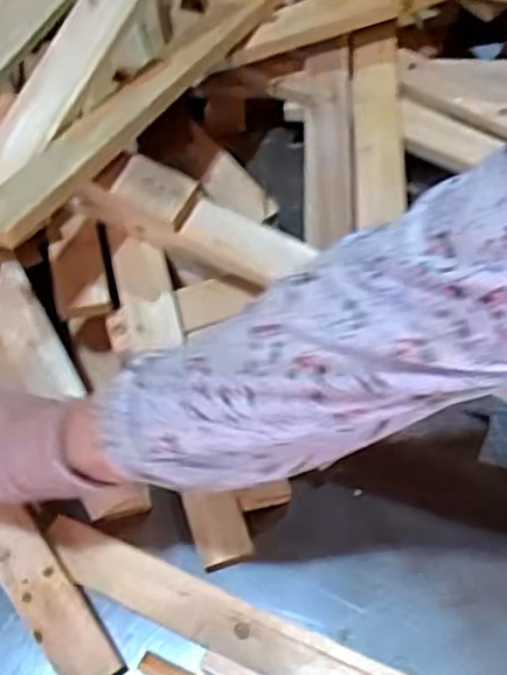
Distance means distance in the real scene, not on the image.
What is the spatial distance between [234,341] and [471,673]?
301mm

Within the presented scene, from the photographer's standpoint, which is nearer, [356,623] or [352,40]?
[356,623]

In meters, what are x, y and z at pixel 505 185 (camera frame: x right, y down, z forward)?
(0.089, -0.053, 0.256)

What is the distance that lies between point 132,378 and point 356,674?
243 mm

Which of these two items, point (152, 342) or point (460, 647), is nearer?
point (460, 647)

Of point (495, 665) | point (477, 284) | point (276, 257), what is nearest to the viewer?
point (477, 284)

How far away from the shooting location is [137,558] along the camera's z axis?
50.3cm

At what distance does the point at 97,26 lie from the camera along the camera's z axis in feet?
1.870

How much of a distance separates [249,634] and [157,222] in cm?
31.6

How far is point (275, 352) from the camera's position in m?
0.343

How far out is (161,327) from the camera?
0.559m

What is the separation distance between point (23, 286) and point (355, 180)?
284 millimetres

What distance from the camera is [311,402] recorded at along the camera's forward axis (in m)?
0.335

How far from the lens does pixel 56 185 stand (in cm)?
51.4

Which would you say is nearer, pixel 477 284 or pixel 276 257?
pixel 477 284

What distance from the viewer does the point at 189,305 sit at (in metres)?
0.582

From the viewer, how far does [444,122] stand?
0.657m

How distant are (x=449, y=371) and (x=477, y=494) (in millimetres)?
264

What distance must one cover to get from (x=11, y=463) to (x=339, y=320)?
0.221 meters

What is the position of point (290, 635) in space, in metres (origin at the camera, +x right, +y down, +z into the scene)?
(0.025, 0.202, 0.457)

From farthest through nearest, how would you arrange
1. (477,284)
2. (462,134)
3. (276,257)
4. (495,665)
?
1. (462,134)
2. (276,257)
3. (495,665)
4. (477,284)

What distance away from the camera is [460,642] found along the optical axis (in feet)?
1.540

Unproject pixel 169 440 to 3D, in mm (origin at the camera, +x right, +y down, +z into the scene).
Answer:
(-44, 56, 376)
